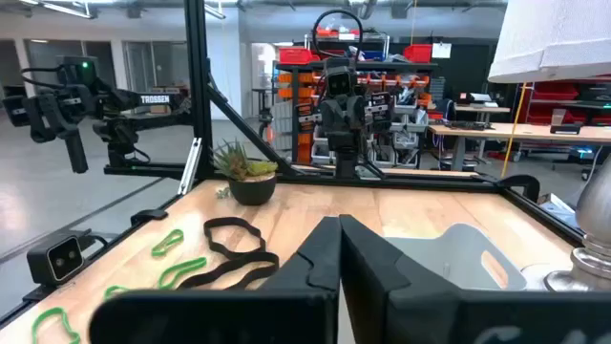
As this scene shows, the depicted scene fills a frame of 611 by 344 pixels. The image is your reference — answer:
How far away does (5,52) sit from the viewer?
15.186 ft

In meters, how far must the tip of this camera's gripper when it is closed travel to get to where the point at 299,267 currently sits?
0.044

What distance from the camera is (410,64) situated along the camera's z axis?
82.66 inches

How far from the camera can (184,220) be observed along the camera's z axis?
55.7 centimetres

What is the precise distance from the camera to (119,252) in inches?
17.67

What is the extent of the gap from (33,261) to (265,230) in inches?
11.80

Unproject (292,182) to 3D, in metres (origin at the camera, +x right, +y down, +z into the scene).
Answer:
(-0.036, 0.021, 0.766)

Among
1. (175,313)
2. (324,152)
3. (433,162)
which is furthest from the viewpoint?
(433,162)

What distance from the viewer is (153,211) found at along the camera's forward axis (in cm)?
57.3

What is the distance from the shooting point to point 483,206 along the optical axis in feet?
2.109

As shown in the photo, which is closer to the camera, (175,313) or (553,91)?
(175,313)

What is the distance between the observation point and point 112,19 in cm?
467.3

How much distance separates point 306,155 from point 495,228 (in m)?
2.103

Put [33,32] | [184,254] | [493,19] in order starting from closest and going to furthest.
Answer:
[184,254]
[493,19]
[33,32]

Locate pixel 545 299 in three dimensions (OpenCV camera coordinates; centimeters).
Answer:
(2.6, 1.4, 3.4)

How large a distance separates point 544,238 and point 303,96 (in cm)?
222.2

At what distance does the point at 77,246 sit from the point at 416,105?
2.151 meters

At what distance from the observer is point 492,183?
732mm

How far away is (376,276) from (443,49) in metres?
4.074

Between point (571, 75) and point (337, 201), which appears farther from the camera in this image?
point (337, 201)

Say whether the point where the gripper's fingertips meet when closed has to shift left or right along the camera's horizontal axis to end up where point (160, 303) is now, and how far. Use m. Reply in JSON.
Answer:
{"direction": "left", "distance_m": 0.027}

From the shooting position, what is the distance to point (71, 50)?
4.722 m

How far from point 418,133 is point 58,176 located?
3759 mm

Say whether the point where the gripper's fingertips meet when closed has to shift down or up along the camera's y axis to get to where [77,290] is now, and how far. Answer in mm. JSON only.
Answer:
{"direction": "down", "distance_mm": 122}

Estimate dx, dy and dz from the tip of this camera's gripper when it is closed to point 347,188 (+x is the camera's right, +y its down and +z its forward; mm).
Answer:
(85, 18, 629)

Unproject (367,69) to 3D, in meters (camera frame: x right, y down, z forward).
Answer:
(0.427, -0.738, 2.187)

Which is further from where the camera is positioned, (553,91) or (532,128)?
(553,91)
